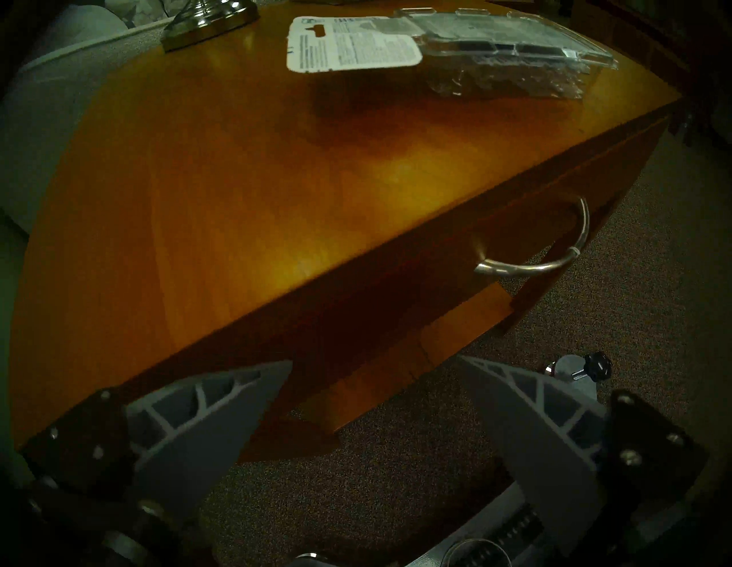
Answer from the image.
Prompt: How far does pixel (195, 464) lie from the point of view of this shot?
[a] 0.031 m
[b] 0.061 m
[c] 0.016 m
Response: b

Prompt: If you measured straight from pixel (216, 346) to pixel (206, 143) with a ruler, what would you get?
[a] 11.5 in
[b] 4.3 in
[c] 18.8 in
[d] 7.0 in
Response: b

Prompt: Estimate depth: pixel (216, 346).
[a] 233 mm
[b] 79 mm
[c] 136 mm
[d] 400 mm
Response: b

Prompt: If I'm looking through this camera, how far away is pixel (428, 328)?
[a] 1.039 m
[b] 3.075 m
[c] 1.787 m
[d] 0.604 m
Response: d

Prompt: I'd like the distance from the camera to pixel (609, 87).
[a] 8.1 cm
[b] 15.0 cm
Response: b

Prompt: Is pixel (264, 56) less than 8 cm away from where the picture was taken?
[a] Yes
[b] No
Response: b

